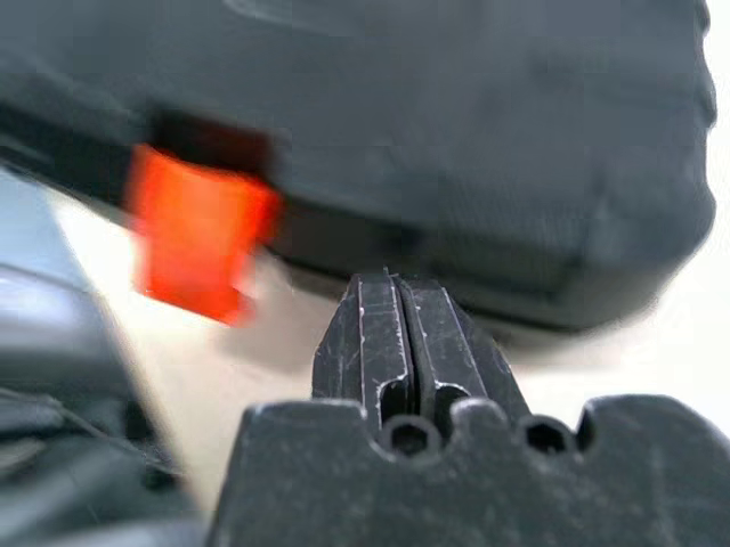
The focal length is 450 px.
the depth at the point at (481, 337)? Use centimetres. 8 centimetres
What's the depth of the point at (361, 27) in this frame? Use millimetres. 136 millimetres
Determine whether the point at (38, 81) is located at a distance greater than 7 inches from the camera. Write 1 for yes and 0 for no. 0
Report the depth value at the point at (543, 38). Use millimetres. 134 millimetres
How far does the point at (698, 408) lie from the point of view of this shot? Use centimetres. 14 centimetres
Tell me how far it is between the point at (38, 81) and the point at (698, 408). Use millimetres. 211 millimetres
